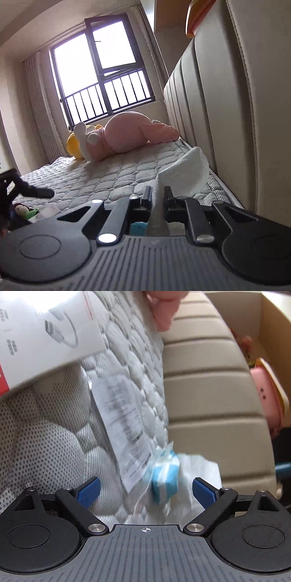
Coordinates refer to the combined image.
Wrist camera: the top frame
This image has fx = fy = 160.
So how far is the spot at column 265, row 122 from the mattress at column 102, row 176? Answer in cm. 55.6
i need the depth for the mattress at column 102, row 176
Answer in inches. 23.5
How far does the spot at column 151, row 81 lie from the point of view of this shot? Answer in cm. 209.4
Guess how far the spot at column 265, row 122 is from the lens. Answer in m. 0.137
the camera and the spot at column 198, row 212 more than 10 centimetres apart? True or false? false
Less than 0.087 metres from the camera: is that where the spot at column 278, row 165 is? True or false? false
